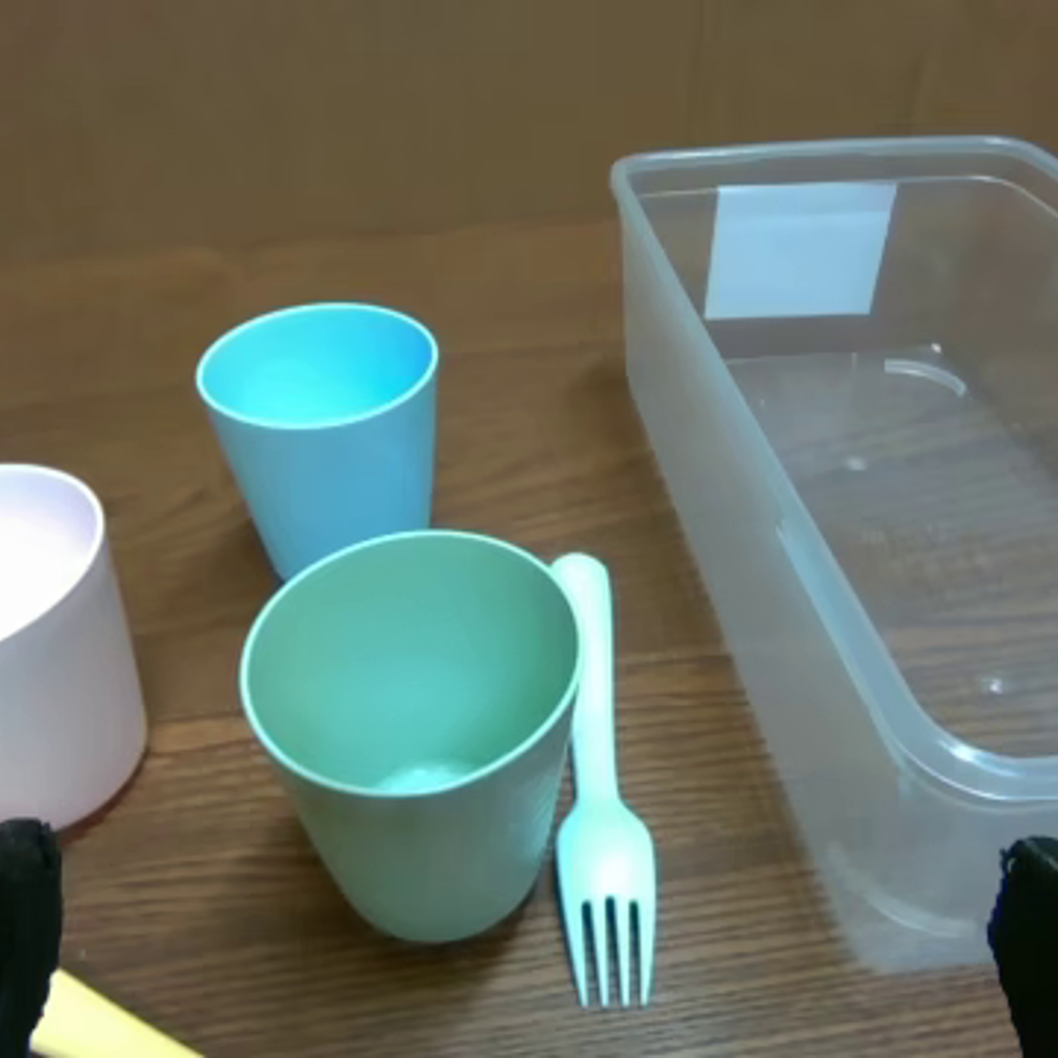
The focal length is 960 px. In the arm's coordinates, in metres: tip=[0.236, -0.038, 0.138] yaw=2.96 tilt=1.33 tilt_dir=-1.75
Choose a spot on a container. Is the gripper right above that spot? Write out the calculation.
Container: at (918, 504)
Where the gripper would land: below the image
Error right in the image ≈ 0.151 m
Error up in the image ≈ 0.248 m
Image right, in the arm's axes = (cos(yaw), sin(yaw)) = (cos(2.96), sin(2.96)) = (-0.984, 0.181)
Image up, in the arm's axes = (-sin(yaw), cos(yaw)) = (-0.181, -0.984)
Move = error right × image right + error up × image up = 0.151 × (-0.984, 0.181) + 0.248 × (-0.181, -0.984) = (-0.193, -0.217) m
New position = tip + move = (0.236, -0.038) + (-0.193, -0.217) = (0.043, -0.255) m
Length of the move = √((-0.193)² + (-0.217)²) = 0.290 m
Lined up (within 0.02 m)? 0.290 ≥ 0.02, so no
